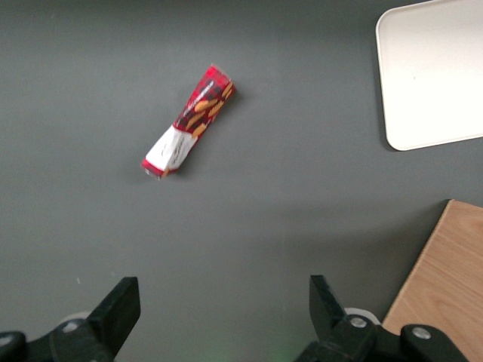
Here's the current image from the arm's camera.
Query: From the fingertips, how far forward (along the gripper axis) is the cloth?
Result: I can't spot any cloth.
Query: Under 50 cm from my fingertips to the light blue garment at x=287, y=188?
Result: I can't find the light blue garment in this picture.
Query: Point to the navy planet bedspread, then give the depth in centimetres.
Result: This photo doesn't show any navy planet bedspread.
